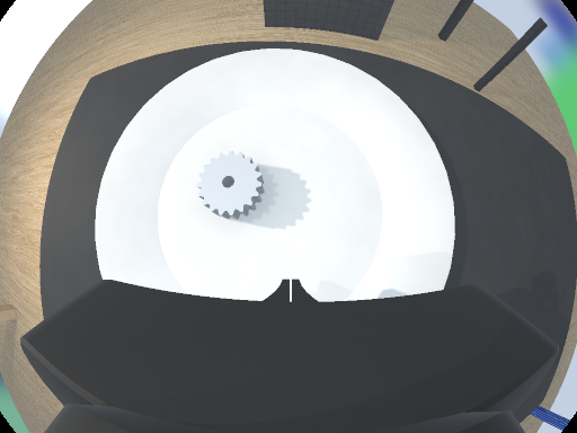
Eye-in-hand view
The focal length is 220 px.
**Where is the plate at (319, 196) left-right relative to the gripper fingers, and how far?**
0.7 inches right

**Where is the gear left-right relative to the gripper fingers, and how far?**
1.3 inches left

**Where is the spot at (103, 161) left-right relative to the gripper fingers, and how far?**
6.8 inches left

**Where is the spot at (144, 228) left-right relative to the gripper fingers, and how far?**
4.0 inches left

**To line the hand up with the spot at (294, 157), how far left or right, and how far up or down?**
0.1 inches right, 2.4 inches up

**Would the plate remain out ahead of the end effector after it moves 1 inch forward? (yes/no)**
yes

